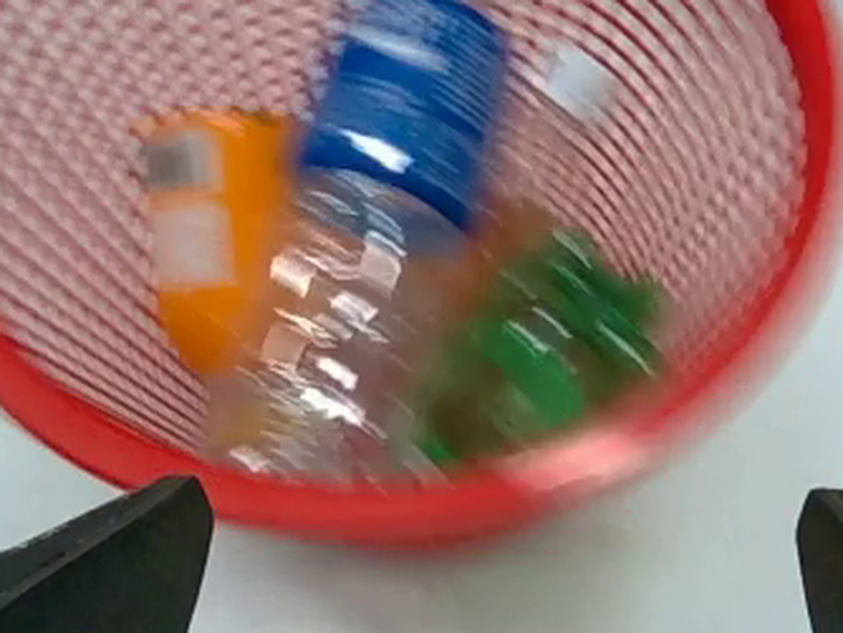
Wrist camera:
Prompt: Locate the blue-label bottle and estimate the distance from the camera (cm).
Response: (405, 99), 31.1 centimetres

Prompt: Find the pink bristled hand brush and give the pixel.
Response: I can't find the pink bristled hand brush in this picture.

